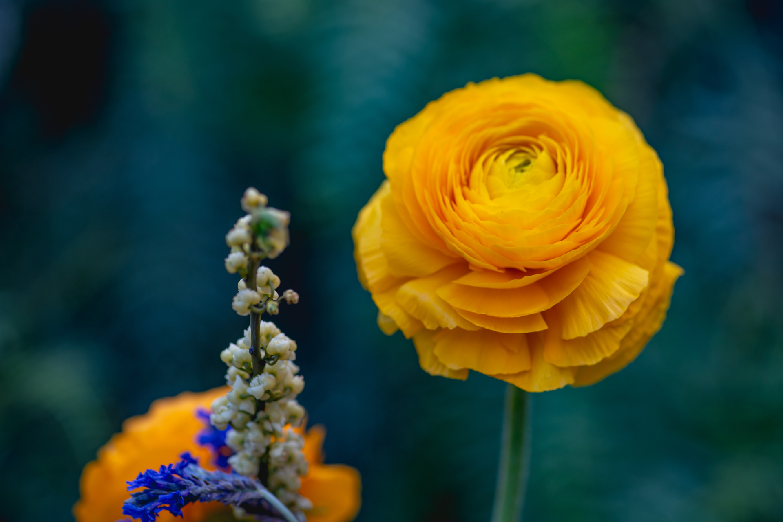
Estimate the camera's range to the flower center. (in mm) A rough figure will do. 200
What's the depth of the layered petal spiral in this frame? (in mm) A rough figure will do. 174
For my lab report, what is the width of the layered petal spiral? (in mm) A rough figure will do. 74
For this image, determine the depth of the yellow flower petal at [517, 295]. (in mm) A rough figure will do. 178
